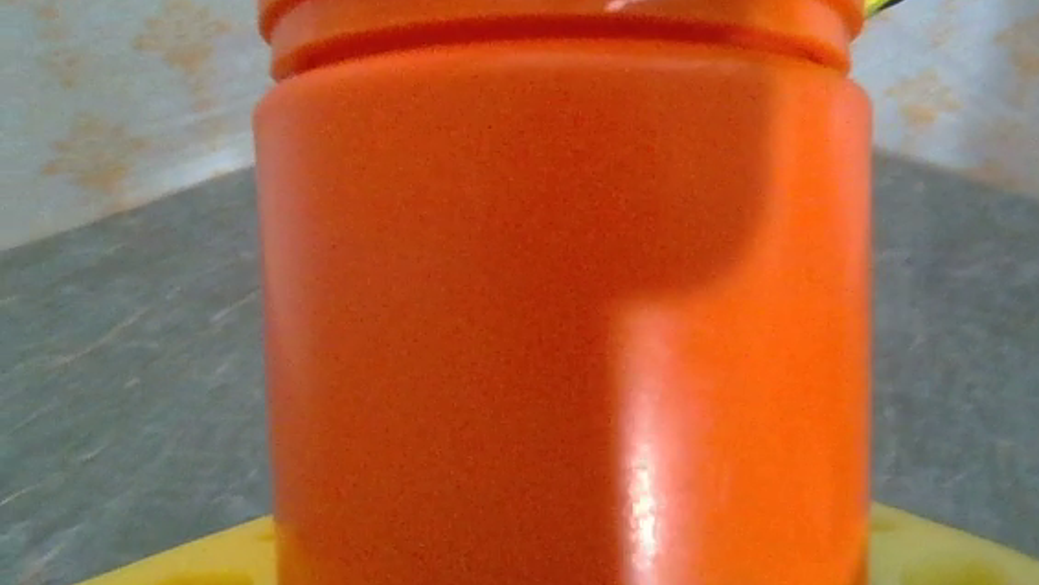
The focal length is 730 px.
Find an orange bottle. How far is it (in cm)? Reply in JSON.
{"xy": [565, 144], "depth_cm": 4.7}
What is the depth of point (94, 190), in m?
0.46
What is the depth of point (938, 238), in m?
0.48
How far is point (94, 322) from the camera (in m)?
0.37
